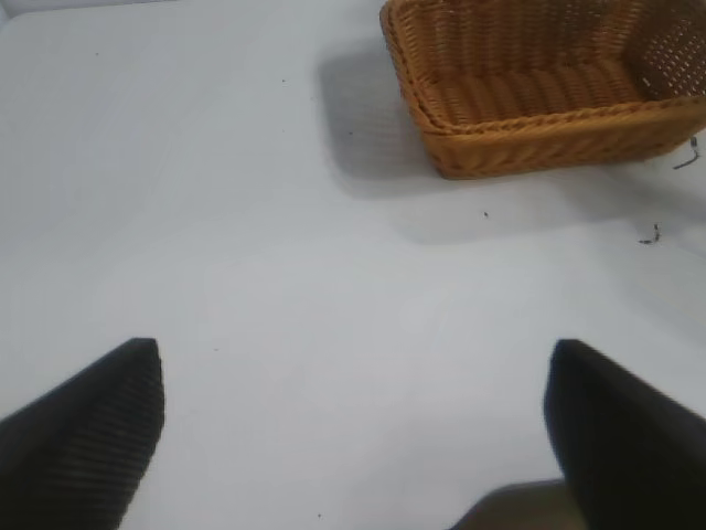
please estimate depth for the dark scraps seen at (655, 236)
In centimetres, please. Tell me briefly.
That's 41.6 centimetres.
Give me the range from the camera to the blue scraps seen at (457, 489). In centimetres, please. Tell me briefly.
I can't see the blue scraps here.
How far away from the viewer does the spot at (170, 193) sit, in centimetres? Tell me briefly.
Somewhere near 44.3 centimetres.
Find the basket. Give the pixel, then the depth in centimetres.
(530, 127), 37.9 centimetres
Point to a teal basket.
This image doesn't seem to have a teal basket in it.
